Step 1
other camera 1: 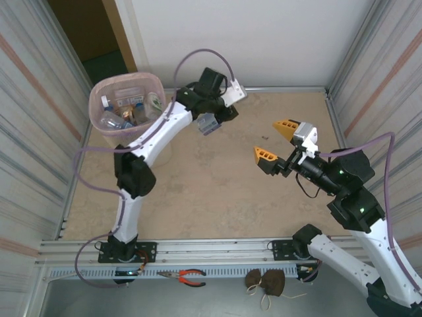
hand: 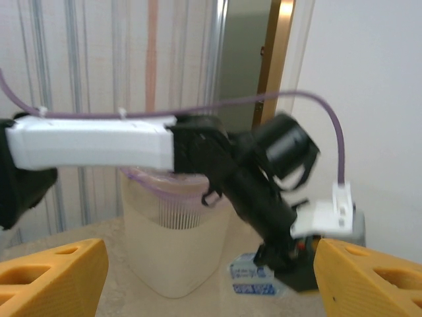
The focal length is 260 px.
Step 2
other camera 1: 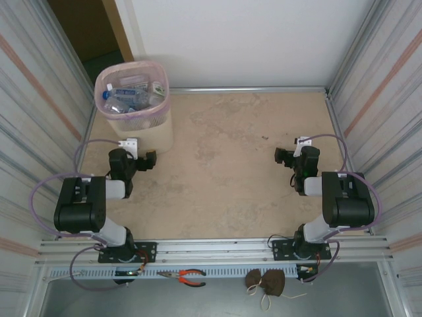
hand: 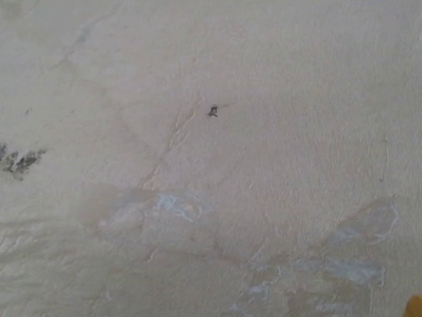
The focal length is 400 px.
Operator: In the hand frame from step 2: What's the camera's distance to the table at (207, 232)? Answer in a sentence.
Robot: The camera depth at the table at (207, 232) is 16.1 cm.
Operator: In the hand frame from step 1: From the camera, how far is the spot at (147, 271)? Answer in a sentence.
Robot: Along the camera's viewing axis, the spot at (147, 271) is 59.4 cm out.
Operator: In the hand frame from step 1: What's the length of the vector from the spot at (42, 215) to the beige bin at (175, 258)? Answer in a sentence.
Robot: As the crow flies, the spot at (42, 215) to the beige bin at (175, 258) is 49.1 cm.
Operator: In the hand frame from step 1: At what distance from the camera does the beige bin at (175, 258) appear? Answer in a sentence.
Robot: The distance from the camera to the beige bin at (175, 258) comes out to 54.2 cm.
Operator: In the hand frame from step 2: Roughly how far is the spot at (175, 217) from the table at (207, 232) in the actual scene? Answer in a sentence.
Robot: The spot at (175, 217) and the table at (207, 232) sit about 1.5 cm from each other.
